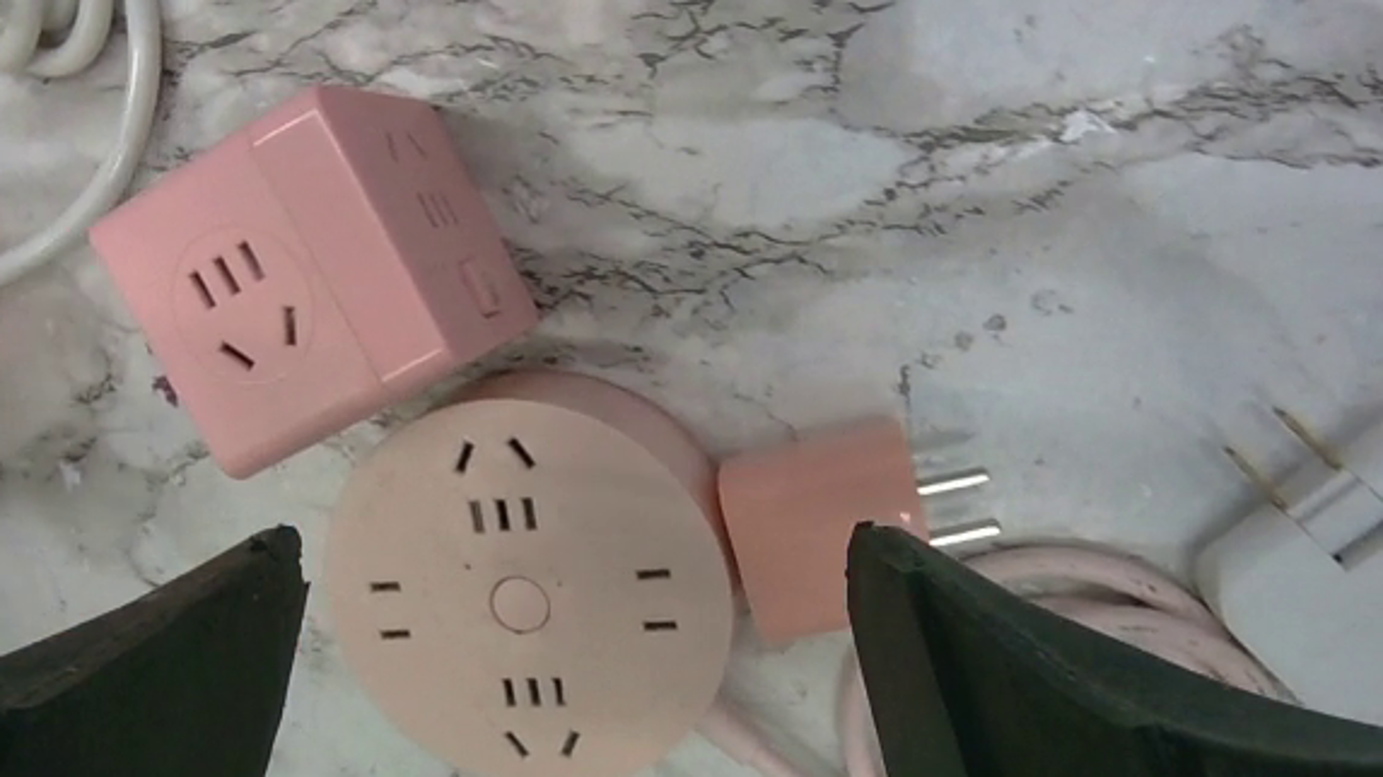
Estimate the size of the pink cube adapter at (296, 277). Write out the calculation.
Real size ≈ 7.8 cm
Edge pixels: (158, 355), (470, 181)
Apparent size = √((470 - 158)² + (355 - 181)²) = 357 px
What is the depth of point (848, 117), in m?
0.209
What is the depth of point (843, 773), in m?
0.251
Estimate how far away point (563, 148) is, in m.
0.223
